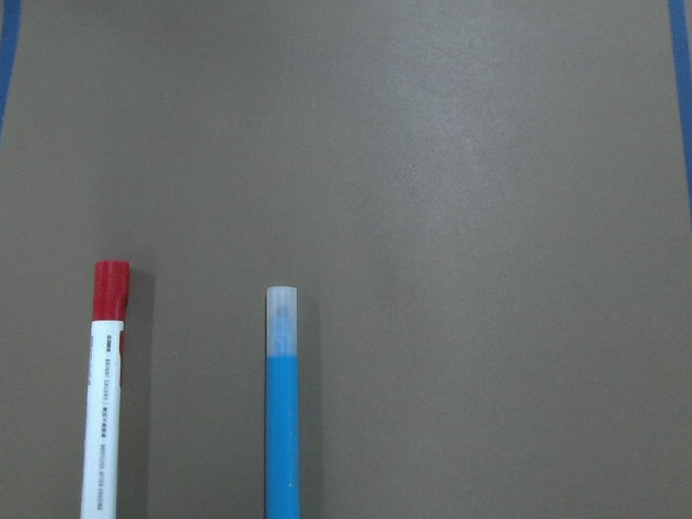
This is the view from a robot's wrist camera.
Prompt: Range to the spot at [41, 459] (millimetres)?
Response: roughly 254 millimetres

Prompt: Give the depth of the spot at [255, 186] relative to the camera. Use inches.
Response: roughly 11.1 inches

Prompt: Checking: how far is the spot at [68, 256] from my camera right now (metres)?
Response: roughly 0.274 metres

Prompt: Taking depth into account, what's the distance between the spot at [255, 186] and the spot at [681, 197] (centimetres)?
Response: roughly 24.2 centimetres

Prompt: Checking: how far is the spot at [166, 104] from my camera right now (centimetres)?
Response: roughly 29.1 centimetres

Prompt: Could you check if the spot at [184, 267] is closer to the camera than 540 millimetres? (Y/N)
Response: Y

